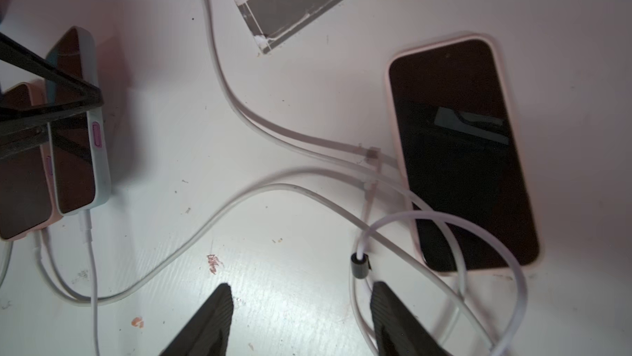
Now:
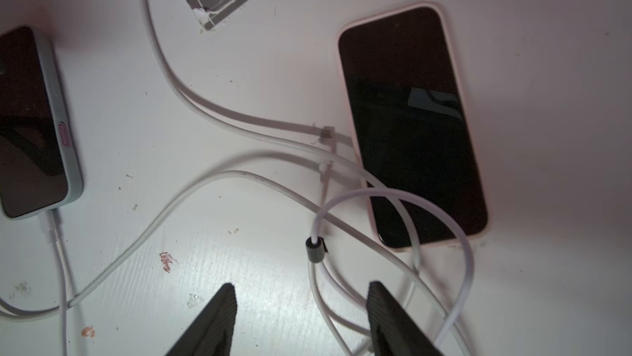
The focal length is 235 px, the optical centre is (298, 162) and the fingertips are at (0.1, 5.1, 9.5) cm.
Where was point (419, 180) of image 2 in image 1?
[466, 205]
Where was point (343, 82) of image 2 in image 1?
[392, 106]
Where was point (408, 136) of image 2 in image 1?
[455, 161]
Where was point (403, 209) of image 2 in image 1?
[450, 233]
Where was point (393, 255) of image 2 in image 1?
[438, 278]
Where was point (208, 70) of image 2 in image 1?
[263, 90]
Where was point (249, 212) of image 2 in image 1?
[294, 223]
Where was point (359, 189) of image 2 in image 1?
[406, 211]
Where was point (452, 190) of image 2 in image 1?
[500, 217]
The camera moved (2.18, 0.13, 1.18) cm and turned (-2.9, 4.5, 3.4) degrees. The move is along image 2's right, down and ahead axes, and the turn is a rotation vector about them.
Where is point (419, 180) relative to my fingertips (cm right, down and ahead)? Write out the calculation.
Same point in image 1: (466, 205)
Lens distortion: small
Corrected for the turn = (466, 205) rotated by (2.9, -4.5, -3.4) degrees = (440, 182)
Shift in x = 440 - 419 = 21 px
Pixels from centre = 440 - 298 = 142 px
Depth = (focal length * move right - pixels from centre * move ahead) / shift = (235 * 2.18 - 142 * 1.18) / 21 = (512.3 - 167.56) / 21 = 344.74 / 21 = 16.4 cm
Right of the camera ≈ 8.5 cm
Down from the camera ≈ 1.1 cm
Offset = (right, down, depth) - fingertips = (8.5, 1.1, 16.4) - (0.1, 5.1, 9.5) = (8.4, -4.0, 6.9) cm
Is that point where the fingertips would close? no
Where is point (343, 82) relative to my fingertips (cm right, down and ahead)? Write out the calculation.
Same point in image 1: (392, 106)
Lens distortion: small
Corrected for the turn = (392, 106) rotated by (2.9, -4.5, -3.4) degrees = (369, 90)
Shift in x = 369 - 343 = 26 px
Pixels from centre = 369 - 298 = 71 px
Depth = (focal length * move right - pixels from centre * move ahead) / shift = (235 * 2.18 - 71 * 1.18) / 26 = (512.3 - 83.78) / 26 = 428.52 / 26 = 16.5 cm
Right of the camera ≈ 3.2 cm
Down from the camera ≈ -5.3 cm
Offset = (right, down, depth) - fingertips = (3.2, -5.3, 16.5) - (0.1, 5.1, 9.5) = (3.1, -10.4, 7.0) cm
Is that point where the fingertips would close? no
